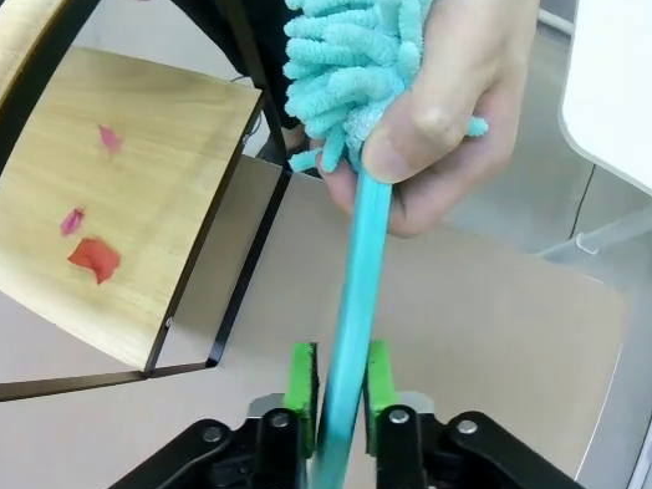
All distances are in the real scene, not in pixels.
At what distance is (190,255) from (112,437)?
28.1 centimetres

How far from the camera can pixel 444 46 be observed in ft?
0.41

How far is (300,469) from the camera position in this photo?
0.279 ft

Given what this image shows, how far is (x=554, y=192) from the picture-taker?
4.108ft

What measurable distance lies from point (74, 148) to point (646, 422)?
1592 mm

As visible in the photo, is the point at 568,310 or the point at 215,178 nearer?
the point at 215,178

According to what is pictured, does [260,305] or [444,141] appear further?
[260,305]

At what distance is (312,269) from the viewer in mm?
424

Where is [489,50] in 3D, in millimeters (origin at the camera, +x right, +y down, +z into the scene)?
(54, -63, 132)

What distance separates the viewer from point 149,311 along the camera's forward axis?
0.27m

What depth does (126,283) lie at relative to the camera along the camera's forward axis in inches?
10.77

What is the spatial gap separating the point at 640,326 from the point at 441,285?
1.19m

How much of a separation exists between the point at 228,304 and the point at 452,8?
356 mm

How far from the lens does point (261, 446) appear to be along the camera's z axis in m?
0.09

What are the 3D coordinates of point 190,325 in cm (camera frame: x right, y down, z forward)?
(-13.2, 8.0, 42.8)

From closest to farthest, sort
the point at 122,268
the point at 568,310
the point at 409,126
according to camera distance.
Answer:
the point at 409,126
the point at 122,268
the point at 568,310

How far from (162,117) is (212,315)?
20.8 centimetres

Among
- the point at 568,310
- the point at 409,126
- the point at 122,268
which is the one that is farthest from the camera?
the point at 568,310

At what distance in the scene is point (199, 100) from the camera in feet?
0.95

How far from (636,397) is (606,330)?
1108mm

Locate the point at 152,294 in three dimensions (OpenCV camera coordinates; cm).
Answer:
(-10.8, 3.2, 27.0)

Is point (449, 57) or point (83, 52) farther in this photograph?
point (83, 52)

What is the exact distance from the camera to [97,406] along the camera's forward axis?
1.389ft
